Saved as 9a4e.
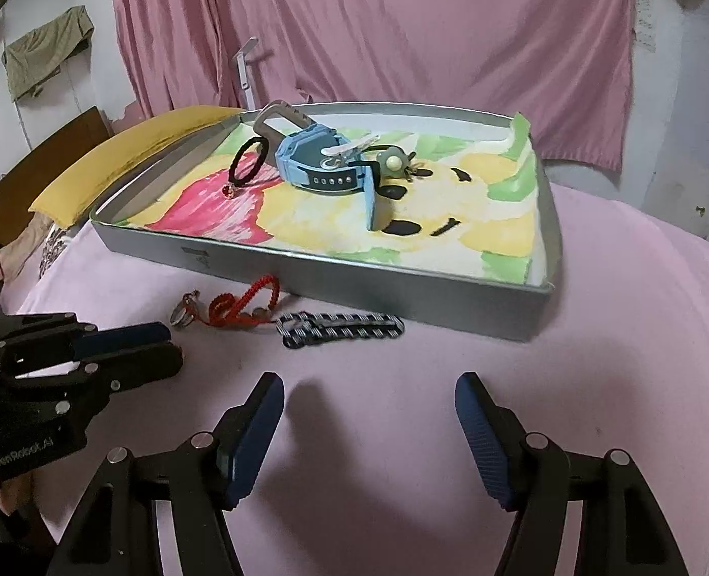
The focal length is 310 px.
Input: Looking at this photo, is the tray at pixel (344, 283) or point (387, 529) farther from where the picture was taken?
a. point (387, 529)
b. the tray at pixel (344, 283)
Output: b. the tray at pixel (344, 283)
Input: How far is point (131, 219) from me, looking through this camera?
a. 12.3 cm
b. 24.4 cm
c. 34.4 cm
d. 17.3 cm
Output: b. 24.4 cm
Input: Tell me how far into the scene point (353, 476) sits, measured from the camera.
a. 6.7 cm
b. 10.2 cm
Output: b. 10.2 cm
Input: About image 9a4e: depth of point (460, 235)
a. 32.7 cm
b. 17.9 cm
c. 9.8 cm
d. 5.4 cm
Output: b. 17.9 cm
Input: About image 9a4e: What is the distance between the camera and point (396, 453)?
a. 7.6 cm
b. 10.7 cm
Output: b. 10.7 cm
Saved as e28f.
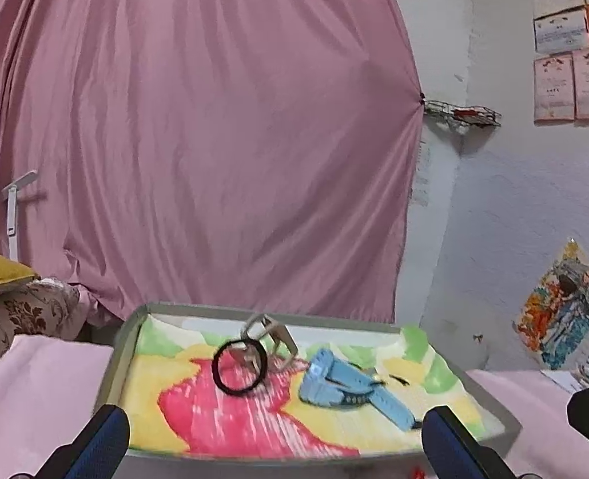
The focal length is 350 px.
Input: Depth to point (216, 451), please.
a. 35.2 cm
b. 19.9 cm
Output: b. 19.9 cm
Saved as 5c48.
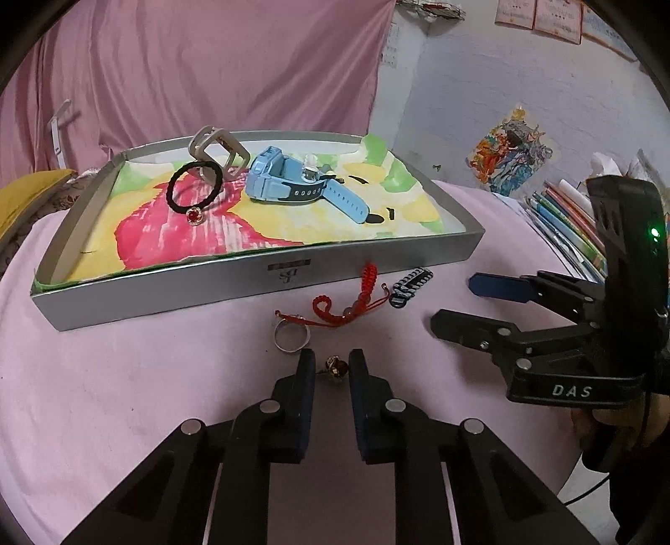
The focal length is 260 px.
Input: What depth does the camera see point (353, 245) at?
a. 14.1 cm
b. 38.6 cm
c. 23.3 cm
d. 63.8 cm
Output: a. 14.1 cm
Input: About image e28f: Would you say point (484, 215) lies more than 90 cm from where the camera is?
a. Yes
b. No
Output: a. Yes
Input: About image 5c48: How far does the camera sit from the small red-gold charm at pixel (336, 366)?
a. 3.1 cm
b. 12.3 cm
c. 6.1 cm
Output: b. 12.3 cm
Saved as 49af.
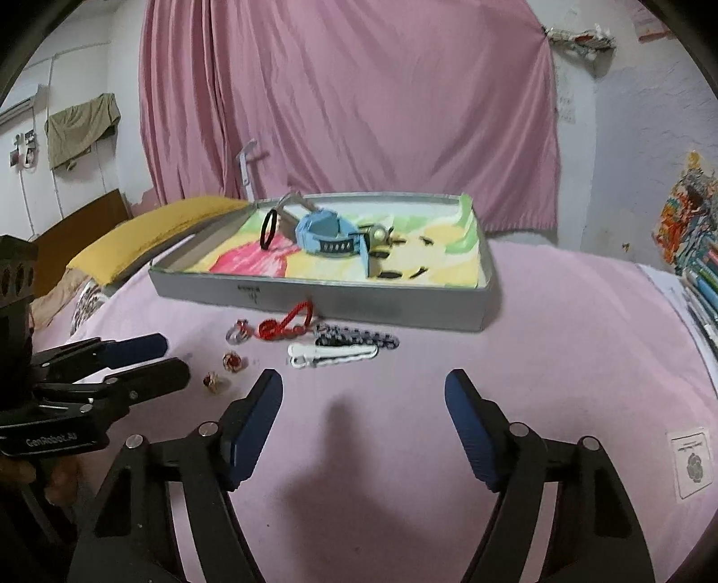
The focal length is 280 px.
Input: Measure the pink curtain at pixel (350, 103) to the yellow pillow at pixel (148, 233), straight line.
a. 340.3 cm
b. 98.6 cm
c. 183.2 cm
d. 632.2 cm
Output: b. 98.6 cm
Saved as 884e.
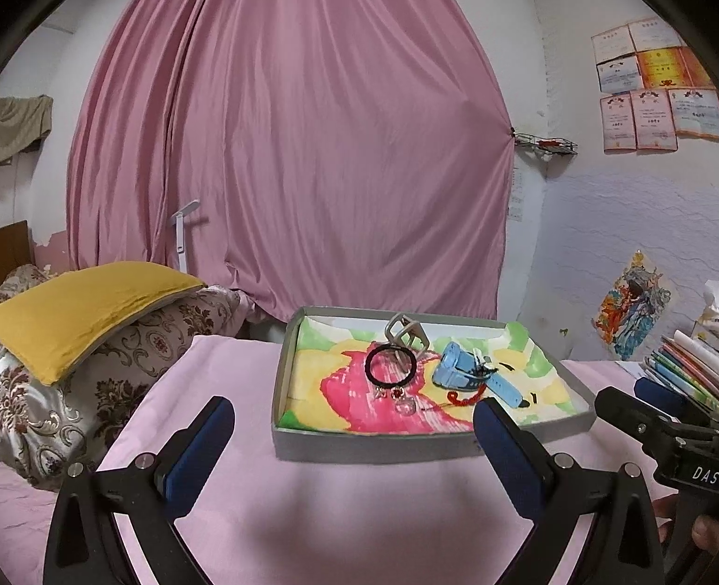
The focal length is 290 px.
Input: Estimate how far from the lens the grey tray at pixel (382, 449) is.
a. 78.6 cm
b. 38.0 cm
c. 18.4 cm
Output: c. 18.4 cm
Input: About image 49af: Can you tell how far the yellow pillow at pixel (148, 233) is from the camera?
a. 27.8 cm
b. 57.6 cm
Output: b. 57.6 cm
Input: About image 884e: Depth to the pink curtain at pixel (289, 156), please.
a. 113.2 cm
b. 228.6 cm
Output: a. 113.2 cm
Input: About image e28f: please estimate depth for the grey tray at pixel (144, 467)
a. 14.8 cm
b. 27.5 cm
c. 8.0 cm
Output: a. 14.8 cm
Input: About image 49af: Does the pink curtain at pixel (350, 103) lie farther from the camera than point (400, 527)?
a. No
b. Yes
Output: b. Yes
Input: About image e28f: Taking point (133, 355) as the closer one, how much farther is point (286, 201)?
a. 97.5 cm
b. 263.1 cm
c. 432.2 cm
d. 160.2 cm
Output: a. 97.5 cm
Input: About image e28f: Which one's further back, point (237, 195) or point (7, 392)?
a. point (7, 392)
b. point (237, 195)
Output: b. point (237, 195)
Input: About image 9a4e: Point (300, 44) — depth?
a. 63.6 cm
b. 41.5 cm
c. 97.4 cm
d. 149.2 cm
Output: c. 97.4 cm
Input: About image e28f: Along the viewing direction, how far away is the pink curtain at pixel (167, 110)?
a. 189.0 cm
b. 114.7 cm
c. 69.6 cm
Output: b. 114.7 cm
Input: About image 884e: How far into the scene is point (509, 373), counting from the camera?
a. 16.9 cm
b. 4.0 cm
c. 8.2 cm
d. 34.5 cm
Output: d. 34.5 cm
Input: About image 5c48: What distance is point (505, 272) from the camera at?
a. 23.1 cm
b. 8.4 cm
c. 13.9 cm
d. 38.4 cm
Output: a. 23.1 cm
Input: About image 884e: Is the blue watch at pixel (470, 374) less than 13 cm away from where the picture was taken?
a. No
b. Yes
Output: a. No
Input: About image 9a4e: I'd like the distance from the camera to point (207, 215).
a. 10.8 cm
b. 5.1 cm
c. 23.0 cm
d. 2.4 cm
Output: c. 23.0 cm
